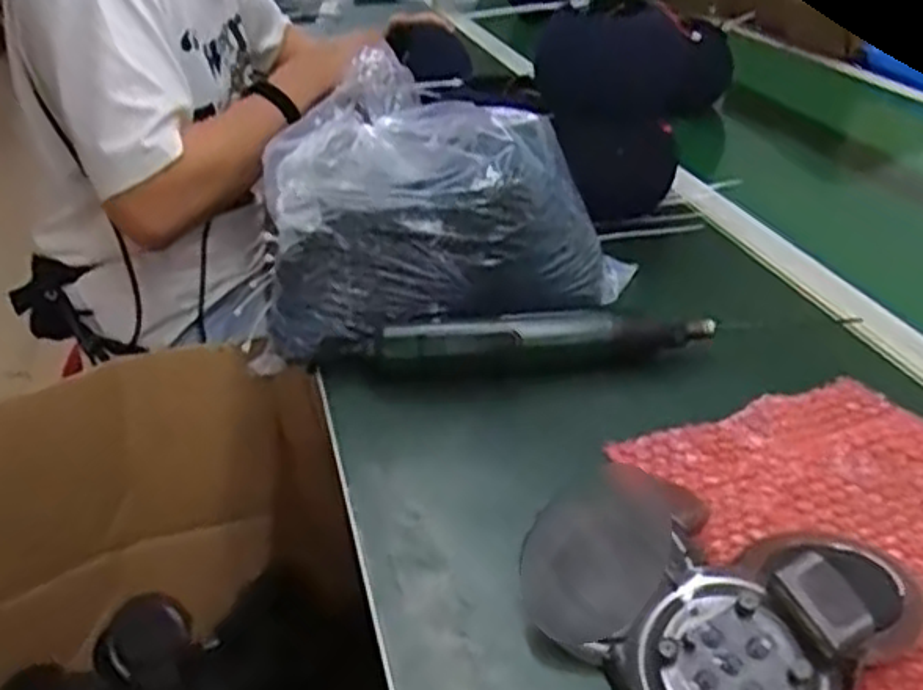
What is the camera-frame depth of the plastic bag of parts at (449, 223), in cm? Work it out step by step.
Opposite edges: (273, 269), (636, 269)
Real span across the view ≈ 28.4 cm
Span in pixels = 636 - 273 = 363 px
Focal length ≈ 920 px
Depth = focal length × real span / span in pixels = 920 × 28.4 / 363 = 72.0 cm
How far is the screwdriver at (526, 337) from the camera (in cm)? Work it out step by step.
Opposite edges: (381, 339), (716, 326)
Real span across the view ≈ 23.6 cm
Span in pixels = √((716 - 381)² + (339 - 326)²) = 335 px
Depth = focal length × real span / span in pixels = 920 × 23.6 / 335 = 64.8 cm
